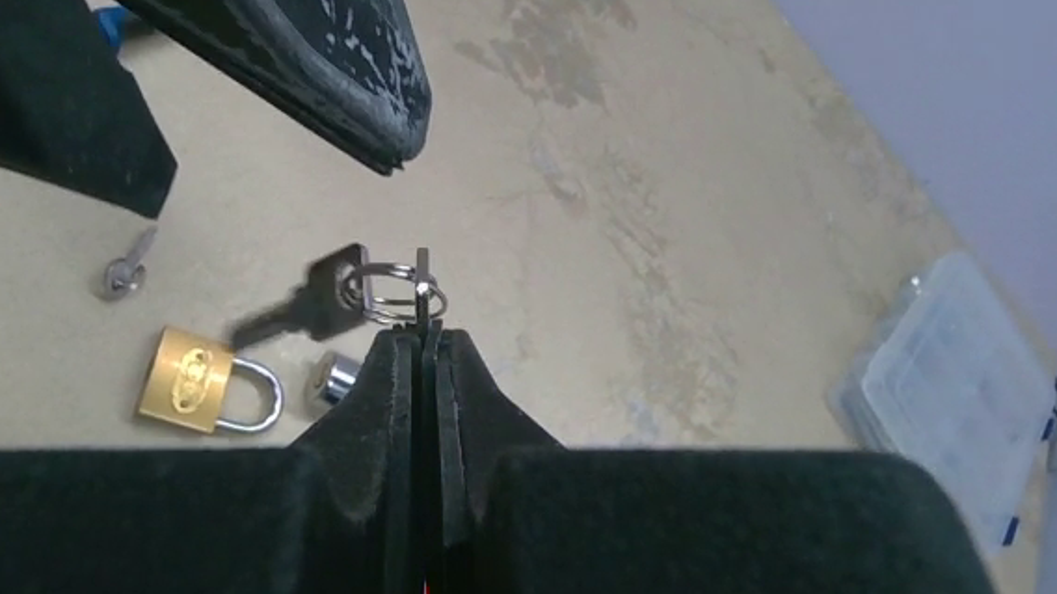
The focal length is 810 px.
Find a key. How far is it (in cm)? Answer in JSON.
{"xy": [287, 319], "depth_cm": 35.8}
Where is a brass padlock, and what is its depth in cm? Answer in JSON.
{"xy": [188, 375], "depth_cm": 32.2}
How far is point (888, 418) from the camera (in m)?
0.513
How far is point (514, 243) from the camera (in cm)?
45.1
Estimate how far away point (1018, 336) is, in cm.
62.4
